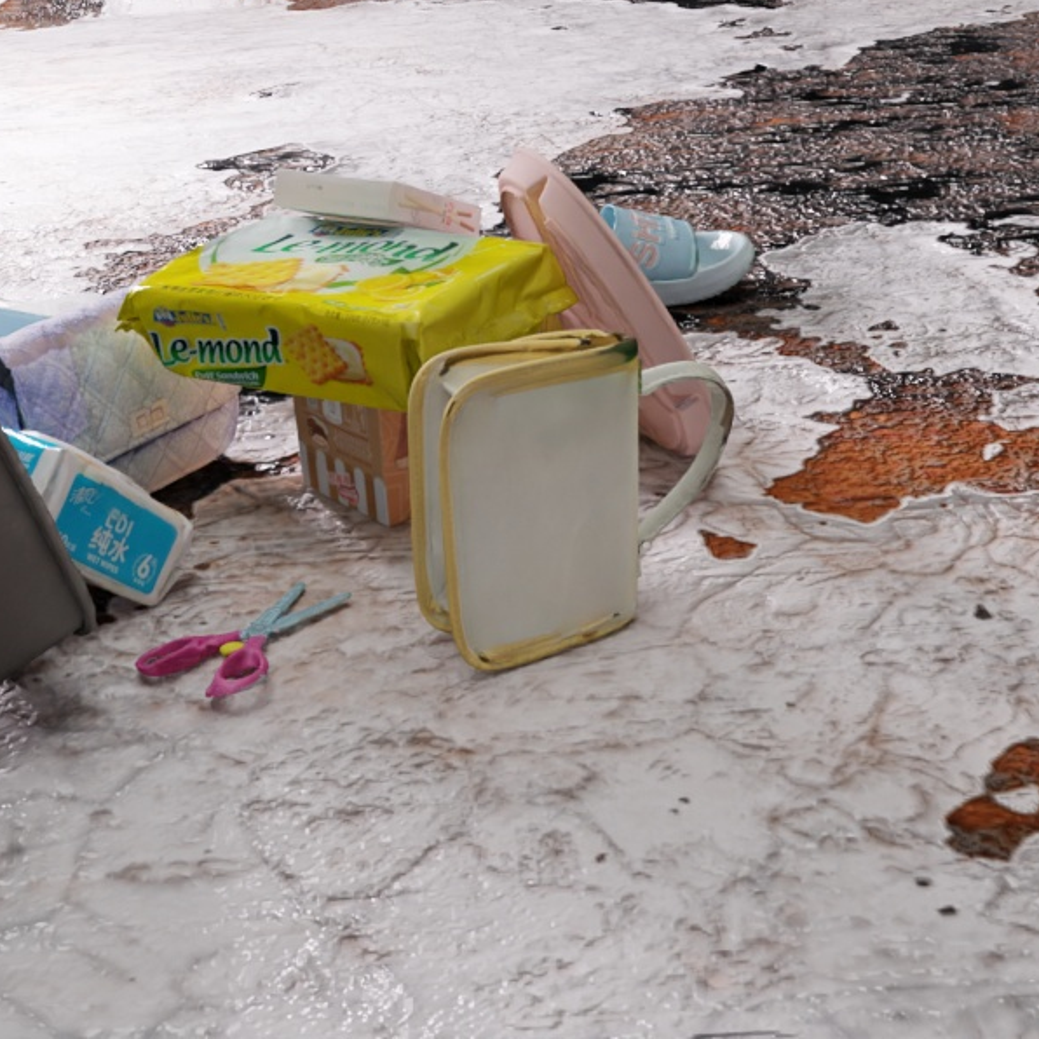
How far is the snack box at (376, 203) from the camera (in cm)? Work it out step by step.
Edges: (272, 189), (480, 214)
Actual span across the line of sight ≈ 14.0 cm
Span in pixels = √((480 - 272)² + (214 - 189)²) = 209 px
Focal length ≈ 1600 px
Depth = focal length × actual span / span in pixels = 1600 × 14.0 / 209 = 107.2 cm
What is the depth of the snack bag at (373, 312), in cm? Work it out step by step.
Edges: (133, 289), (534, 332)
Actual span across the line of sight ≈ 24.4 cm
Span in pixels = √((534 - 133)² + (332 - 289)²) = 403 px
Depth = focal length × actual span / span in pixels = 1600 × 24.4 / 403 = 96.9 cm
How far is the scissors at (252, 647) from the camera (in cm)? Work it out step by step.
Edges: (147, 679), (344, 592)
Actual span across the line of sight ≈ 11.8 cm
Span in pixels = √((344 - 147)² + (679 - 592)²) = 215 px
Depth = focal length × actual span / span in pixels = 1600 × 11.8 / 215 = 87.8 cm
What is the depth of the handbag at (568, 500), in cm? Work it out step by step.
Edges: (555, 331), (555, 654)
Actual span across the line of sight ≈ 17.0 cm
Span in pixels = 654 - 331 = 323 px
Depth = focal length × actual span / span in pixels = 1600 × 17.0 / 323 = 84.2 cm
